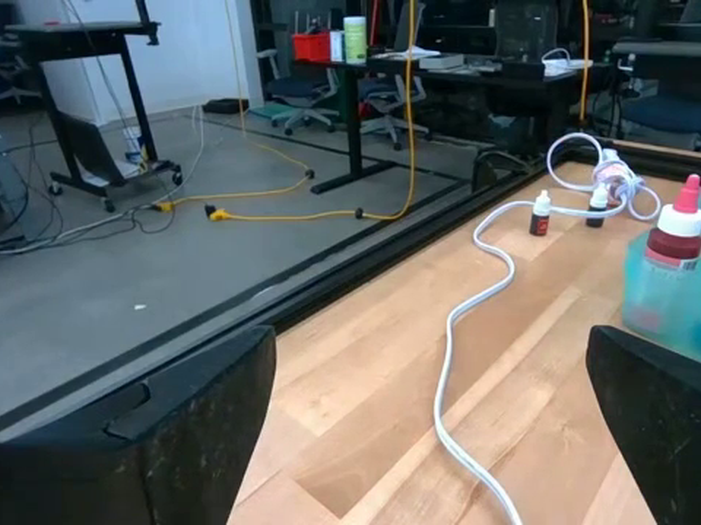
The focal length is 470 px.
Pixel (294, 311) or pixel (343, 191), farther from camera?
pixel (343, 191)
Would you say pixel (187, 495) lies more than 0.4 feet from where the camera is?
nope
What's the camera depth reading for pixel (196, 254)? In feet, please. Round it.
~7 feet
Taking pixel (435, 446) as the closer one, how much farther is pixel (281, 168)? In feet, please. Round it.
~10 feet
Say the depth of pixel (384, 184). In feet, please. Round it.
~10 feet
Report the point-to-point distance between pixel (187, 495) and pixel (294, 311). In feet, please. Round it.
~1 foot
